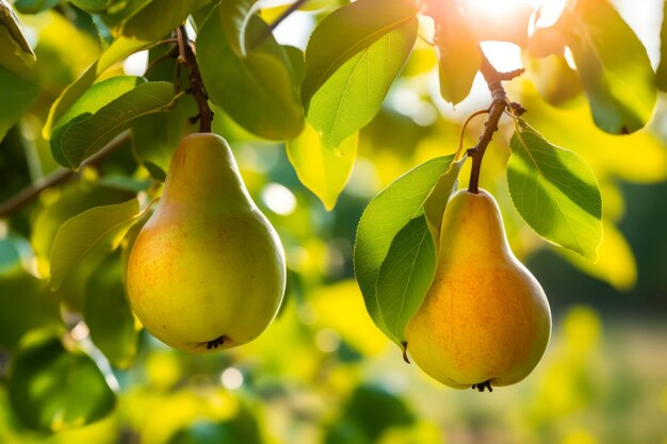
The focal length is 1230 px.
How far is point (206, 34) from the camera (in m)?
0.546
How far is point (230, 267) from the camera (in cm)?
55.8
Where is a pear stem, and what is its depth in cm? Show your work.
Location: (492, 118)
Opposite edges: (473, 192), (499, 72)
Span in pixels = √((499 - 473)² + (192 - 72)²) = 123 px
Actual span ≈ 5.7 cm
Distance = focal length × actual span / span in pixels = 1230 × 5.7 / 123 = 57.0 cm
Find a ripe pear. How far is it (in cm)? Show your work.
Location: (206, 255)
Opposite edges: (204, 133), (206, 350)
Span in pixels = √((206 - 204)² + (350 - 133)²) = 217 px
Actual span ≈ 10.0 cm
Distance = focal length × actual span / span in pixels = 1230 × 10.0 / 217 = 56.7 cm
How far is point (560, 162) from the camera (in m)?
0.589
